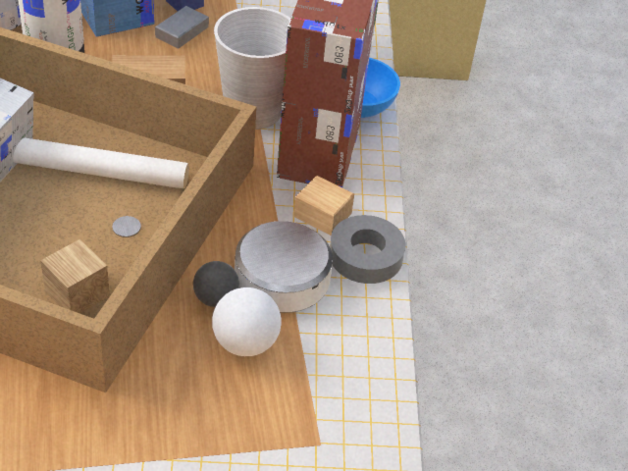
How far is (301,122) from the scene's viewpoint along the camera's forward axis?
1.021m

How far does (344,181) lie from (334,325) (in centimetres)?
18.3

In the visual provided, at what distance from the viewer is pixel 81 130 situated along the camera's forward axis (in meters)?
1.100

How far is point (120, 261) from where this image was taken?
0.981 metres

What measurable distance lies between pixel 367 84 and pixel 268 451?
1.534 ft

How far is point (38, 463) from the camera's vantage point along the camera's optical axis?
0.836 meters

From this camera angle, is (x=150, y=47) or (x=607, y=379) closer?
(x=150, y=47)

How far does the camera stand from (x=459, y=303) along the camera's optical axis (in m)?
2.239

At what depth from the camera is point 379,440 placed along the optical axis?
0.875 m

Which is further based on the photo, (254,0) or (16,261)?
(254,0)

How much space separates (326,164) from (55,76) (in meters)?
0.284

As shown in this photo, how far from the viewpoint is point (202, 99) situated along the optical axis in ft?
3.403

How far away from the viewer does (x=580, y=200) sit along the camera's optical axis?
248.3cm

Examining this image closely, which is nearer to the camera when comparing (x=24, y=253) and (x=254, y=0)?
(x=24, y=253)

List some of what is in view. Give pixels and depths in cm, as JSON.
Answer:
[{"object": "ball", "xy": [246, 322], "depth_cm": 88.3}]

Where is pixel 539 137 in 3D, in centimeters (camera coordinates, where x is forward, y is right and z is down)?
(262.6, 53.5, -23.2)

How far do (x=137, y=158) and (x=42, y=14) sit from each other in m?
0.178

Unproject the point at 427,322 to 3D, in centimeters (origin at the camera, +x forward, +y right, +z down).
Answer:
(219.8, 22.6, 17.3)
